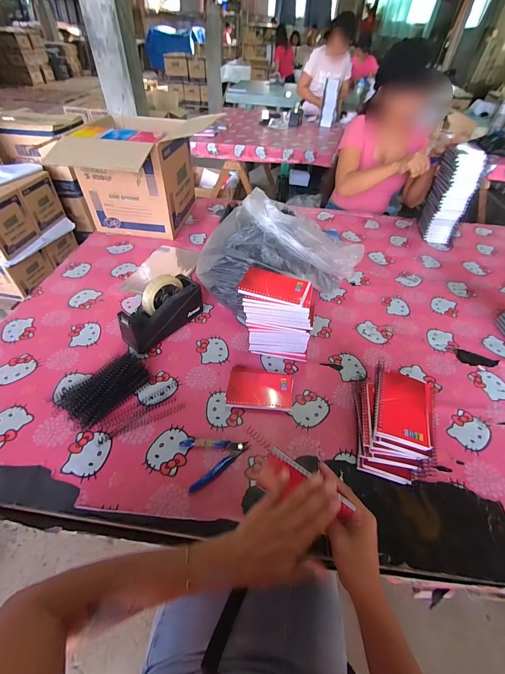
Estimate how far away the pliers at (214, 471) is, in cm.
51.8
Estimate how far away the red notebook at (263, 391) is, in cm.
60.9
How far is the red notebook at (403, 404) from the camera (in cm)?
51.1
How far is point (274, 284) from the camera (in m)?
0.588
